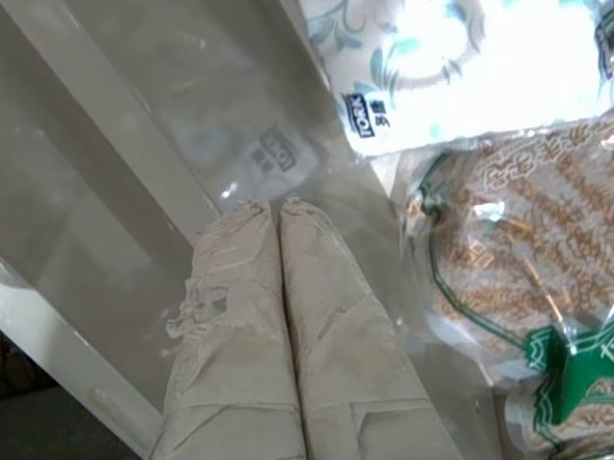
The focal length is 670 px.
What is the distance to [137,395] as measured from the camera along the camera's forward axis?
0.161 m

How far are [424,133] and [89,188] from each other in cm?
15.8

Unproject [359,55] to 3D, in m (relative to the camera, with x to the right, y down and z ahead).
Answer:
(0.020, -0.069, 0.272)

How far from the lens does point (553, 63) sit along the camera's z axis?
0.257 metres

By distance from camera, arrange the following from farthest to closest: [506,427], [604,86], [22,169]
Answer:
1. [506,427]
2. [604,86]
3. [22,169]

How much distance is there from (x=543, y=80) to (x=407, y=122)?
0.171ft

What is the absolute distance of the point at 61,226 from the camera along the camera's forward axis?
0.153 metres

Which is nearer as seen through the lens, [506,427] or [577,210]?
[577,210]

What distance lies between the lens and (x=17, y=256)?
13.7 cm

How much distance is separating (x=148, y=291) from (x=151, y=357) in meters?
0.018

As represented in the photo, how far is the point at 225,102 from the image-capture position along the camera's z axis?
23.7 cm

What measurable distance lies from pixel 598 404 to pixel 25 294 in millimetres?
315

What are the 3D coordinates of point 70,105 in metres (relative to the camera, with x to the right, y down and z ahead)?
(-0.062, -0.033, 0.169)

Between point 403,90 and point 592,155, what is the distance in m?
0.083

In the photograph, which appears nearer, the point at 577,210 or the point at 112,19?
the point at 112,19

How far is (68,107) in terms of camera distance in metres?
0.168

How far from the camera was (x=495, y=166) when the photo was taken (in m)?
0.308

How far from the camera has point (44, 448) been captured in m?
0.825

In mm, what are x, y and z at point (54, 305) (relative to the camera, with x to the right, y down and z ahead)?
(-57, 17, 143)

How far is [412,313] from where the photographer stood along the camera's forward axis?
351 millimetres

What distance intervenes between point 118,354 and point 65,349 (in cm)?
1.4

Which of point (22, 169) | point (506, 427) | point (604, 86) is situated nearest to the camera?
point (22, 169)

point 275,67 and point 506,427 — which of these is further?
point 506,427
